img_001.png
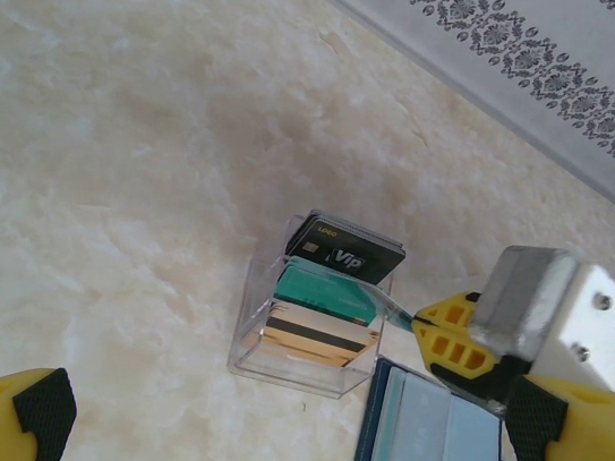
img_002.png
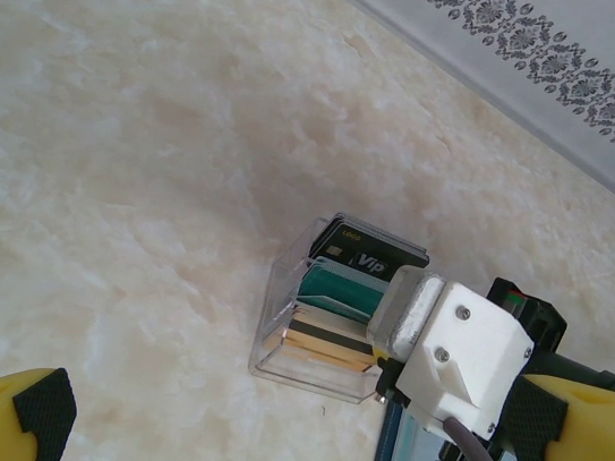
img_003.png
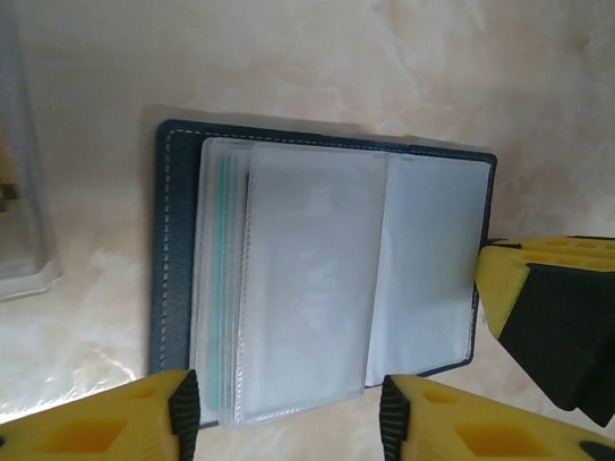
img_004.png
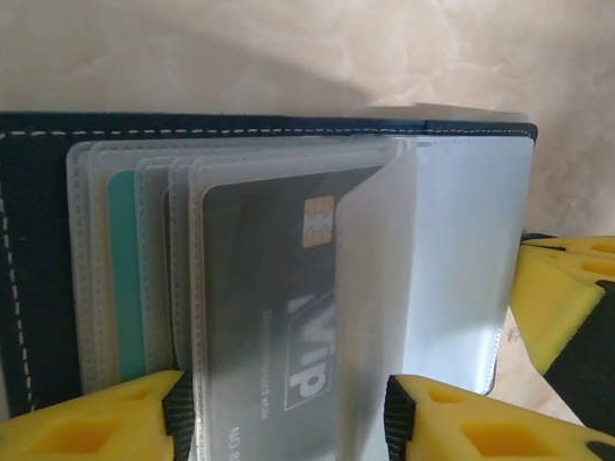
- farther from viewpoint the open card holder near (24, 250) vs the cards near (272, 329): the cards
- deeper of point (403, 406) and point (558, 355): point (558, 355)
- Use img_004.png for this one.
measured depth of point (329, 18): 10.0 centimeters
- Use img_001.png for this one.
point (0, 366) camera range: 27.0 centimeters
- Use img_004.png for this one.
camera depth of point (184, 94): 8.6 centimeters
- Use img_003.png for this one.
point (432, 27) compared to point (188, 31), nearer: point (188, 31)
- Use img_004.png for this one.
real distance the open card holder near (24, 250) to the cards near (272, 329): 5.1 centimeters
